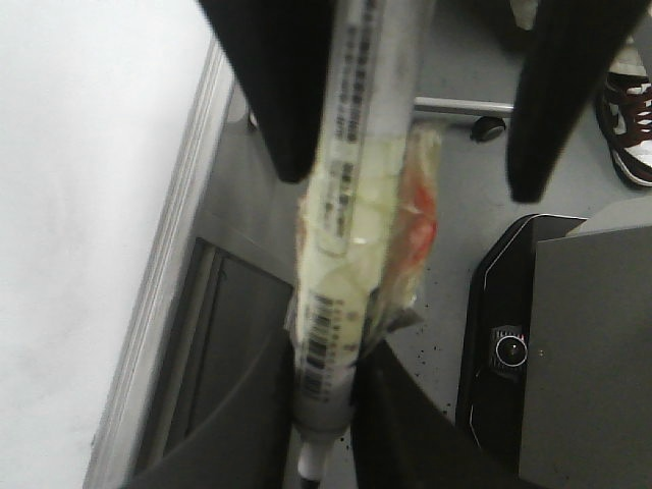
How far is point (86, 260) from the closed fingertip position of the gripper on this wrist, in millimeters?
164

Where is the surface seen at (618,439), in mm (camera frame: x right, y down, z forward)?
(310, 229, 538)

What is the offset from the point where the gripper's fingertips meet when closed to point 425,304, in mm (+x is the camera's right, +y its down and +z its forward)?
(203, 131, 918)

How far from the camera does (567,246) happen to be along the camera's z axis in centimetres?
70.9

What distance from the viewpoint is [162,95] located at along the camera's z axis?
0.262m

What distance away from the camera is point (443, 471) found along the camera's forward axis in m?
0.064

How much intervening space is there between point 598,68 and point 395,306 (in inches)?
2.14

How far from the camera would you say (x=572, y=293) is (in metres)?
0.681

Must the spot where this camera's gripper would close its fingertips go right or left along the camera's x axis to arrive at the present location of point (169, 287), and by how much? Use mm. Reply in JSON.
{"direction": "left", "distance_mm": 80}

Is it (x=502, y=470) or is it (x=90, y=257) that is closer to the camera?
(x=502, y=470)

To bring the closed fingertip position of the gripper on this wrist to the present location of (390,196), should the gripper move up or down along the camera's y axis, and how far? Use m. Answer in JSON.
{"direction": "up", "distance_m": 0.038}

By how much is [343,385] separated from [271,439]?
1.09 inches

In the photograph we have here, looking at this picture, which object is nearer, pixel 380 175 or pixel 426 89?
pixel 380 175

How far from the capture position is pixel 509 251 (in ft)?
2.979

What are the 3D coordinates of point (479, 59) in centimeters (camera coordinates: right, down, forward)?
(34.4, -37.2, 114.2)

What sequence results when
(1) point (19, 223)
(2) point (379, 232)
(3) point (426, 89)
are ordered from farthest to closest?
(3) point (426, 89), (1) point (19, 223), (2) point (379, 232)

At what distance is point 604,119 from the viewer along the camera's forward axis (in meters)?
1.024

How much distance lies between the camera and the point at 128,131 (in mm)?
250

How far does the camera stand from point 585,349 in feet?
2.066

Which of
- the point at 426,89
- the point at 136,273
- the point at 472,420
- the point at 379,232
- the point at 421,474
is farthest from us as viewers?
the point at 426,89

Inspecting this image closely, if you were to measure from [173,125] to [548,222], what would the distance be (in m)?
0.789

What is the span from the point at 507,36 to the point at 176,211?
1.089 m

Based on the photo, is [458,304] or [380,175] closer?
[380,175]

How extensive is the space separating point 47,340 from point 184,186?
3.77 inches

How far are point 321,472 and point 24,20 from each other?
0.220 m

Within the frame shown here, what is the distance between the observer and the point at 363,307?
3.56 inches

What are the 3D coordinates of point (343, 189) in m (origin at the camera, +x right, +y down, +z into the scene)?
(0.003, -0.006, 0.081)
